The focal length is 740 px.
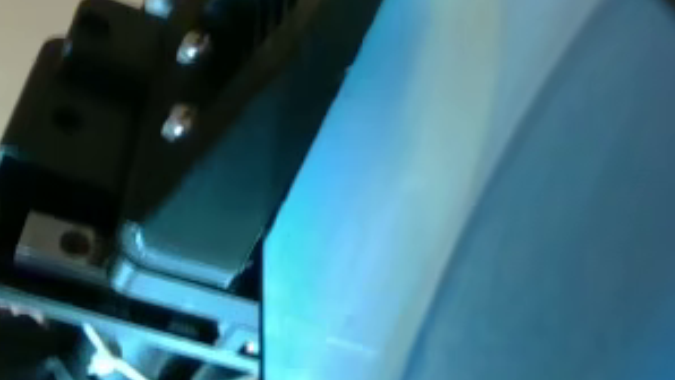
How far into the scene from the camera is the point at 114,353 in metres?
0.16

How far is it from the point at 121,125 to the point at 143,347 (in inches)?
1.86

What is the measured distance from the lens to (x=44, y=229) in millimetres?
130

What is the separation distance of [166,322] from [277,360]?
0.04m

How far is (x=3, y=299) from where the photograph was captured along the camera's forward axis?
131 millimetres

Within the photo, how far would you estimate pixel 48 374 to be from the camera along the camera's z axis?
183 mm

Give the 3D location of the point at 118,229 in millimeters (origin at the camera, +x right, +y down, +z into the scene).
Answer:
(-36, 7, 119)

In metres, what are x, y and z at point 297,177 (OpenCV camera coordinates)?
(-0.006, -0.002, 0.115)

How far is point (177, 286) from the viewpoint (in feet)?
0.41

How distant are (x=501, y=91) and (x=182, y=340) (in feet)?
0.29

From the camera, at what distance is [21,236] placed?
132 millimetres

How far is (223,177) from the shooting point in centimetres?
11.2

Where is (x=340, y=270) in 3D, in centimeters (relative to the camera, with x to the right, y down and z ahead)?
(0.0, 0.9, 9.2)

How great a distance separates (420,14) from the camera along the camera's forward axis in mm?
92

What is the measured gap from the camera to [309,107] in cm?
10.9

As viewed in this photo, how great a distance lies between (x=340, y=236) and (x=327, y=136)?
2.0 cm

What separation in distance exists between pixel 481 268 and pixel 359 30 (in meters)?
0.05
